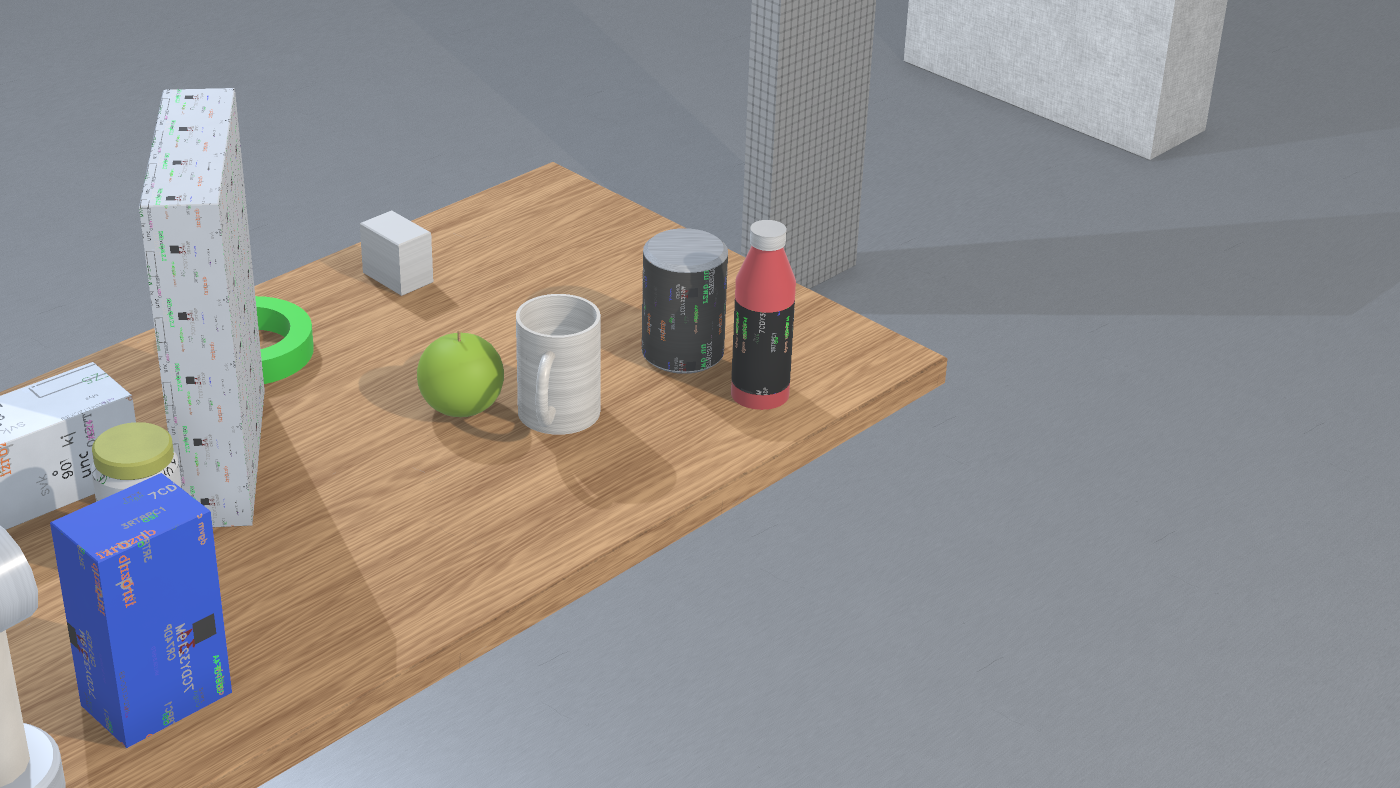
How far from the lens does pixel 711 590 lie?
265.0 cm

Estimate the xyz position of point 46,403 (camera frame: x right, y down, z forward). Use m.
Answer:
(-0.515, 0.007, 1.706)

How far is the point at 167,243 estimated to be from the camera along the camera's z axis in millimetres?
1565

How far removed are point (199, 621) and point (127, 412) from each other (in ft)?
0.973

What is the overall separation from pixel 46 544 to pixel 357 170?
1936mm

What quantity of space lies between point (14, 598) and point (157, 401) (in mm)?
527

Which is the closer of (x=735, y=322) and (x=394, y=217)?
(x=735, y=322)

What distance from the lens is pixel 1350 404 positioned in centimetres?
304.3

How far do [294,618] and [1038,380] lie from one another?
5.466 feet

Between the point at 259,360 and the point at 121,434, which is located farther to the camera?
the point at 259,360

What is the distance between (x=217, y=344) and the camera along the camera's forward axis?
63.59 inches

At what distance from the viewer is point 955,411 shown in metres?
3.000

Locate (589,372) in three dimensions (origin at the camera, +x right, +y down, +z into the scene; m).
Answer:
(-0.092, -0.018, 1.809)

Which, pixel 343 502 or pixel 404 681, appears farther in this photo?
pixel 343 502

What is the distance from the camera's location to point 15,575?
134.0cm

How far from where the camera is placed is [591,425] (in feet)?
6.040

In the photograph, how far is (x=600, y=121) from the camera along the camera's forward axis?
3.733 metres
